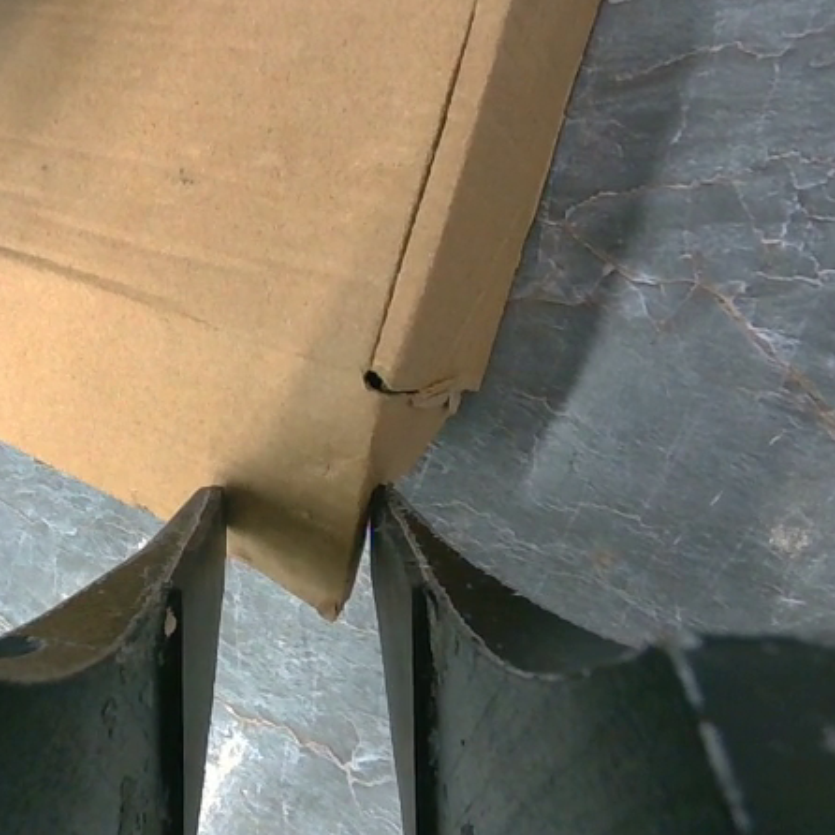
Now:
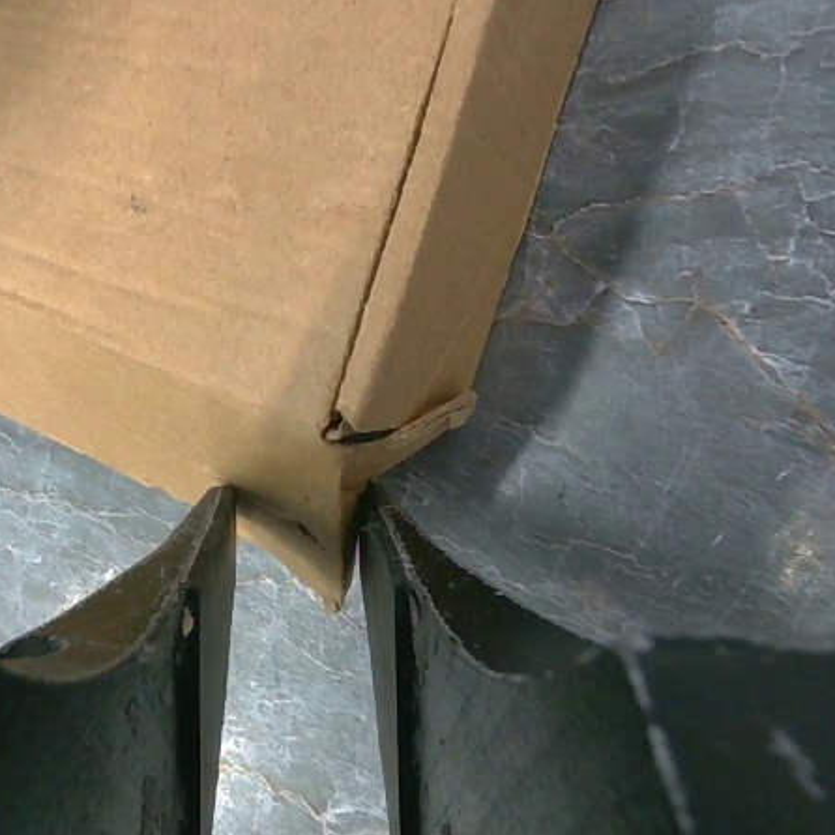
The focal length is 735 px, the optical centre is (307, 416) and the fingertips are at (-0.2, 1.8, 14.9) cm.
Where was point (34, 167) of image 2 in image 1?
[86, 149]
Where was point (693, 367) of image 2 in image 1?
[694, 342]
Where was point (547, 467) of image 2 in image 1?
[558, 435]
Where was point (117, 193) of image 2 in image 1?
[165, 168]
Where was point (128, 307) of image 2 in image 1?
[178, 272]
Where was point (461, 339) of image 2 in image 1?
[479, 313]
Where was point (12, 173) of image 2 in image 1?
[65, 156]
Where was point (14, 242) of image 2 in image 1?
[68, 220]
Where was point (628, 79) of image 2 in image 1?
[634, 77]
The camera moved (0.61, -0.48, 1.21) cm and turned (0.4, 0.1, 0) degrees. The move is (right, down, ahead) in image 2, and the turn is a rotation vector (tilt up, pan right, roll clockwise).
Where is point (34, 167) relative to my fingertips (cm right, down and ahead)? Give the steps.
In image 1: (86, 149)
Lens distortion: small
Corrected for the turn = (86, 149) rotated by (-0.4, -0.1, 0) degrees = (85, 155)
Disparity in x = 85 - 34 = 51 px
Pixels from centre = 85 - 307 = -222 px
Depth = (focal length × move right - pixels from centre × move ahead) / disparity = (735 × 0.61 - (-222) × 1.21) / 51 = (448.35 - (-268.62)) / 51 = 716.97 / 51 = 14.1 cm
Right of the camera = (x - centre x) × depth / focal length = (34 - 307) × 14.1 / 735 = -5.2 cm
Down from the camera = (y - centre y) × depth / focal length = (167 - 416) × 14.1 / 735 = -4.8 cm
Offset = (right, down, depth) - fingertips = (-5.2, -4.8, 14.1) - (-0.2, 1.8, 14.9) = (-5.0, -6.6, -0.8) cm
Would the fingertips close on that exact spot? no
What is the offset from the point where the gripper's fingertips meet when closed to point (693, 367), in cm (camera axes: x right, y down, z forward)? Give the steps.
In image 1: (694, 342)
Lens distortion: small
Corrected for the turn = (694, 342) rotated by (-0.4, -0.1, 0) degrees = (692, 347)
Disparity in y = 347 - 367 = -20 px
Pixels from centre = 347 - 416 = -69 px
Depth = (focal length × move down - pixels from centre × move ahead) / disparity = (735 × (-0.48) - (-69) × 1.21) / (-20) = (-352.8 - (-83.49)) / (-20) = -269.31 / (-20) = 13.5 cm
Right of the camera = (x - centre x) × depth / focal length = (693 - 307) × 13.5 / 735 = 7.1 cm
Down from the camera = (y - centre y) × depth / focal length = (367 - 416) × 13.5 / 735 = -0.9 cm
Offset = (right, down, depth) - fingertips = (7.1, -0.9, 13.5) - (-0.2, 1.8, 14.9) = (7.3, -2.7, -1.4) cm
Would the fingertips close on that exact spot? no
